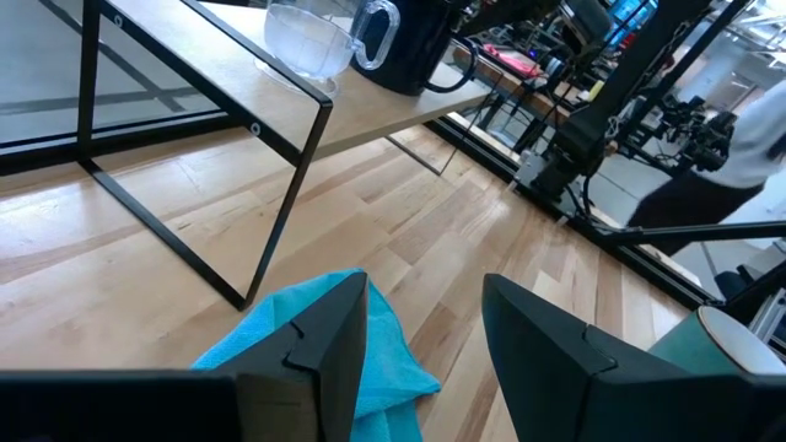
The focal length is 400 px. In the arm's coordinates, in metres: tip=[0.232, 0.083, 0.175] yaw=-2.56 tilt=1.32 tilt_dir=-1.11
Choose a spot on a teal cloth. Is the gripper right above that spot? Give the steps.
Teal cloth: pixel (397, 381)
Where the gripper would land: below the image
Error right in the image ~ 0.074 m
Error up in the image ~ 0.098 m
Image right, in the arm's axes = (cos(yaw), sin(yaw)) = (cos(-2.56), sin(-2.56)) = (-0.836, -0.549)
Image up, in the arm's axes = (-sin(yaw), cos(yaw)) = (0.549, -0.836)
Move = error right * image right + error up * image up = 0.074 * (-0.836, -0.549) + 0.098 * (0.549, -0.836) = (-0.008, -0.123) m
Goal = tip + move = (0.232, 0.083) + (-0.008, -0.123) = (0.224, -0.040) m
Distance to move = sqrt((-0.008)**2 + (-0.123)**2) = 0.123 m
Lined up (within 0.02 m)? 0.123 >= 0.02, so no
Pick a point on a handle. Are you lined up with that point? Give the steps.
Handle: pixel (370, 65)
Where the gripper would land: below the image
Error right in the image ~ -0.026 m
Error up in the image ~ 0.229 m
Image right, in the arm's axes = (cos(yaw), sin(yaw)) = (cos(-2.56), sin(-2.56)) = (-0.836, -0.549)
Image up, in the arm's axes = (-sin(yaw), cos(yaw)) = (0.549, -0.836)
Move = error right * image right + error up * image up = -0.026 * (-0.836, -0.549) + 0.229 * (0.549, -0.836) = (0.147, -0.177) m
Goal = tip + move = (0.232, 0.083) + (0.147, -0.177) = (0.379, -0.094) m
Distance to move = sqrt(0.147**2 + (-0.177)**2) = 0.230 m
Lined up (within 0.02 m)? 0.230 >= 0.02, so no
